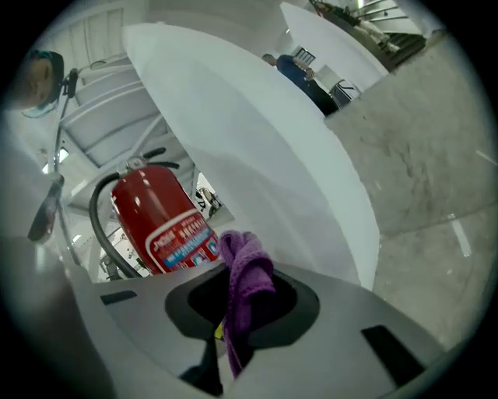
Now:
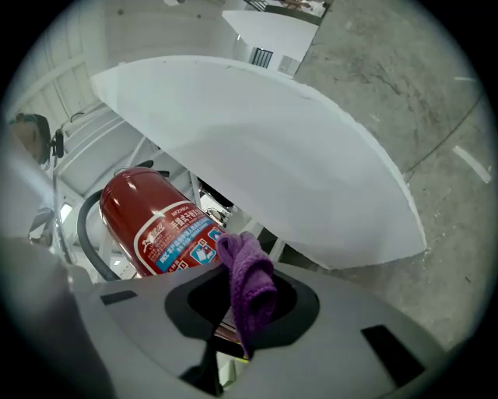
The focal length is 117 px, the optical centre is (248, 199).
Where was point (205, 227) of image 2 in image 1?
[205, 238]
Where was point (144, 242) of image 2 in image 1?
[155, 243]
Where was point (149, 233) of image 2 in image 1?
[160, 236]
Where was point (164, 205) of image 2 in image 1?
[176, 213]
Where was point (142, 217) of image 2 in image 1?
[156, 221]
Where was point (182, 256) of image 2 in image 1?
[185, 259]
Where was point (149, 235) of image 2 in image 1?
[160, 238]
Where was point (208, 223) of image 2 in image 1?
[207, 234]
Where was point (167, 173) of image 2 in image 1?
[178, 166]
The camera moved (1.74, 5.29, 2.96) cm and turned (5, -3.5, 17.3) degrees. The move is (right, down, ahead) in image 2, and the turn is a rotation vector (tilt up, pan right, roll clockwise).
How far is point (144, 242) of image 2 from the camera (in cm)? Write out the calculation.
Match in image 1: (155, 243)
Lens distortion: too large to triangulate
Estimated depth ≈ 8.9 cm
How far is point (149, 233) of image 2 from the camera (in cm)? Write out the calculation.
Match in image 1: (160, 236)
Lens distortion: too large to triangulate
Estimated depth ≈ 9.4 cm
